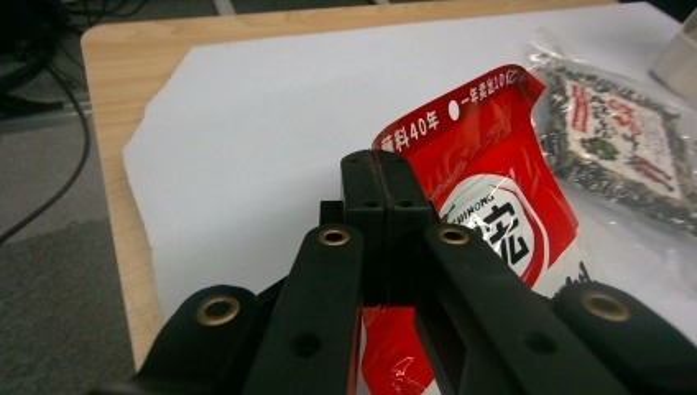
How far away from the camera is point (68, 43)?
125.1 cm

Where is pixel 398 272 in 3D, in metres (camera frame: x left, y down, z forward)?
(-0.012, 0.019, 0.089)

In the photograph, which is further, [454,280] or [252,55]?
[252,55]

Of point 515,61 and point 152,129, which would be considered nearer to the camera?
point 152,129

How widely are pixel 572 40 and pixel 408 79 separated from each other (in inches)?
10.78

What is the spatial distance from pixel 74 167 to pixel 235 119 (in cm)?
102.2

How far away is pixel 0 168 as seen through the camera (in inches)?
38.16

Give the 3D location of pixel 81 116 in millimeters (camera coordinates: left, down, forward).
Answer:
(842, -258, 1115)

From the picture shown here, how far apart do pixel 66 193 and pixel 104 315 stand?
15.02 inches

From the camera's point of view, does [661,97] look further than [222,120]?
Yes

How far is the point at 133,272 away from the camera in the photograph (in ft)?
0.654

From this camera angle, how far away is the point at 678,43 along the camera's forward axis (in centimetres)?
40.0

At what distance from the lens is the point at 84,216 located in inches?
36.35

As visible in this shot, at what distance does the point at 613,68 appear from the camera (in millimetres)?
428

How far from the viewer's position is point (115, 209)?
224 mm

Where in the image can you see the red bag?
(495, 204)

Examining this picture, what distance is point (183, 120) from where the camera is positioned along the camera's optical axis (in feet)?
0.845

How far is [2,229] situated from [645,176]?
4.088 ft
